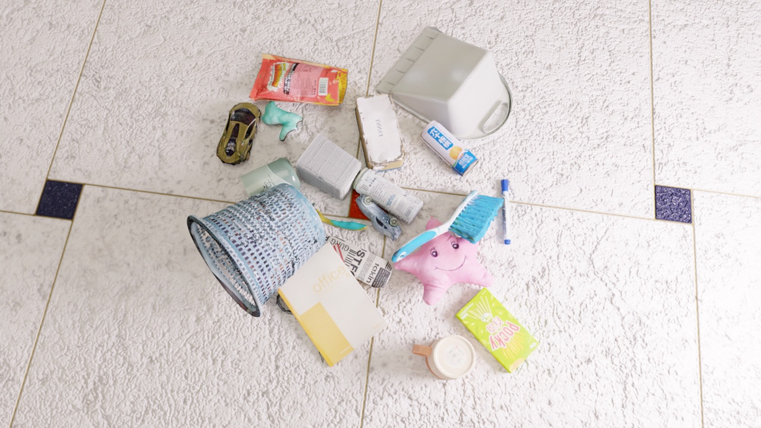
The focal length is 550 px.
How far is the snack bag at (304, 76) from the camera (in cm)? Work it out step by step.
Opposite edges: (256, 76), (345, 92)
True size across the view ≈ 20.4 cm
Size in the image = √((345 - 256)² + (92 - 76)²) = 90 px
Distance = focal length × true size / size in the image = 550 × 20.4 / 90 = 124.7 cm
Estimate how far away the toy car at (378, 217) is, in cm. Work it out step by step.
Opposite edges: (356, 199), (400, 235)
True size across the view ≈ 11.9 cm
Size in the image = √((400 - 356)² + (235 - 199)²) = 57 px
Distance = focal length × true size / size in the image = 550 × 11.9 / 57 = 114.8 cm
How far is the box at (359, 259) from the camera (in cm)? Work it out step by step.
Opposite edges: (327, 240), (391, 271)
True size across the view ≈ 14.7 cm
Size in the image = √((391 - 327)² + (271 - 240)²) = 71 px
Distance = focal length × true size / size in the image = 550 × 14.7 / 71 = 113.9 cm
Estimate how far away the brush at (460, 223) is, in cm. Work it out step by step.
Opposite edges: (393, 262), (479, 194)
True size across the view ≈ 21.6 cm
Size in the image = √((479 - 393)² + (262 - 194)²) = 110 px
Distance = focal length × true size / size in the image = 550 × 21.6 / 110 = 108.0 cm
